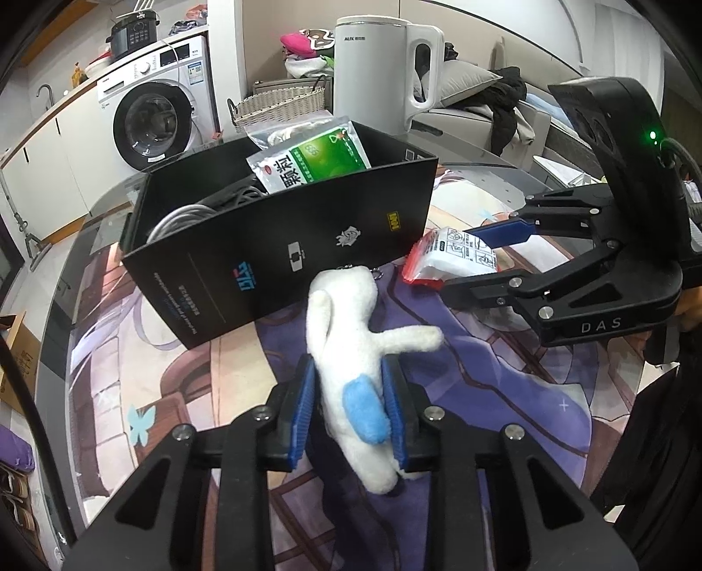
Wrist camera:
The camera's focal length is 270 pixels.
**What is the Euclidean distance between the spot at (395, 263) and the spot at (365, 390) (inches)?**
4.3

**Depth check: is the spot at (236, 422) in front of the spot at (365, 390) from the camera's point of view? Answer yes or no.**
Yes

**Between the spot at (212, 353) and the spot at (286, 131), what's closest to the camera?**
spot at (212, 353)

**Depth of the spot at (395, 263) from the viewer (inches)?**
7.3

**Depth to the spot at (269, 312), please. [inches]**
6.1

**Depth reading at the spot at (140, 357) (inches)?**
5.2

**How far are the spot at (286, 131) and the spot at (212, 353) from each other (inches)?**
6.5

